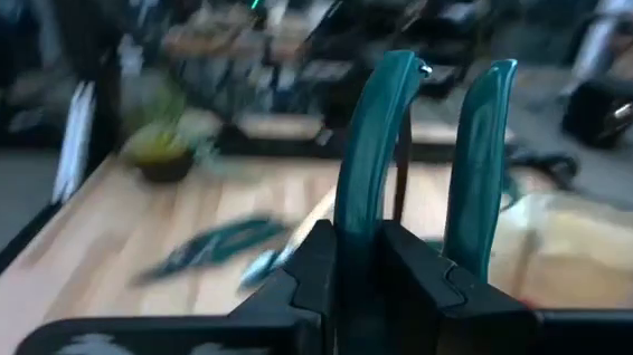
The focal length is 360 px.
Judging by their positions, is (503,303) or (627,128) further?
(627,128)

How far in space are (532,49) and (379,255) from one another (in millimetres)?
5143

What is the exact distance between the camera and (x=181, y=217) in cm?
44.9

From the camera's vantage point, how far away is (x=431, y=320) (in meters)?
0.062

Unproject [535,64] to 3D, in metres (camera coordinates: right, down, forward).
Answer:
(2.661, -1.382, 4.318)

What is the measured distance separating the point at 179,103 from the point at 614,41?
4034mm

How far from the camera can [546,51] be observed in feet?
13.868

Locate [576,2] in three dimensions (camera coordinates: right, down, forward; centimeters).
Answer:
(289.2, -194.7, 391.9)

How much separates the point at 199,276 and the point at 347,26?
0.311m

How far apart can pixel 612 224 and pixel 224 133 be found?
505 millimetres

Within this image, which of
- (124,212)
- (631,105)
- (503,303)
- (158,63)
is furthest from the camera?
(631,105)

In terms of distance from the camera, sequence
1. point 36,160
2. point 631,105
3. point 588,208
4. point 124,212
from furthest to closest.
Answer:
1. point 631,105
2. point 36,160
3. point 124,212
4. point 588,208

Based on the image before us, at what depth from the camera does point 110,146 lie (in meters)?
0.546

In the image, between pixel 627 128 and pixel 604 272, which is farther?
pixel 627 128

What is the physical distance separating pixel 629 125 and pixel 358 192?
3617mm

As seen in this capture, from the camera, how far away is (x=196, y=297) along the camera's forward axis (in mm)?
345

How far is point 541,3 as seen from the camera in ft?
13.200

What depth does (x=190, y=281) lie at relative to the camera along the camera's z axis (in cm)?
36.2

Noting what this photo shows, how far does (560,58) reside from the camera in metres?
4.210

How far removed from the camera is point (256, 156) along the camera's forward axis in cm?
58.4

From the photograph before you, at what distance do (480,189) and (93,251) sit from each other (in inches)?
16.16

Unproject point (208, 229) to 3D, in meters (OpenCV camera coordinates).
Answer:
(-0.125, 0.061, 0.429)

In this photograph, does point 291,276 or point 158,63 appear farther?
point 158,63
